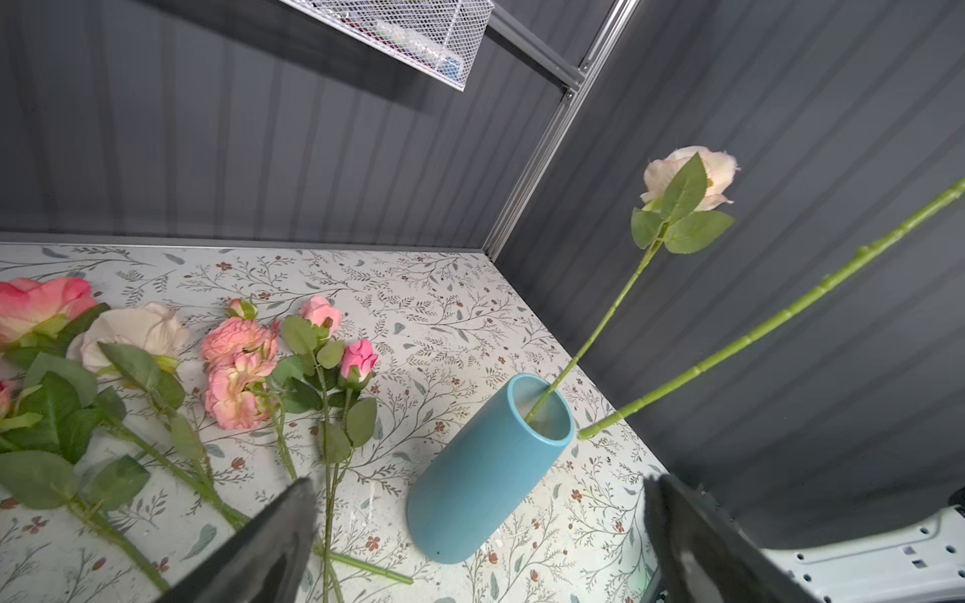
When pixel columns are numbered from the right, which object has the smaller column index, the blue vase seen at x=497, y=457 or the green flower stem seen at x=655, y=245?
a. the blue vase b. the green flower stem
b.

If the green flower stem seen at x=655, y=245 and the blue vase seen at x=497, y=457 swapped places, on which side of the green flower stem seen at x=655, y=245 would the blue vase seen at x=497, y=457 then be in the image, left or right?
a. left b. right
b.

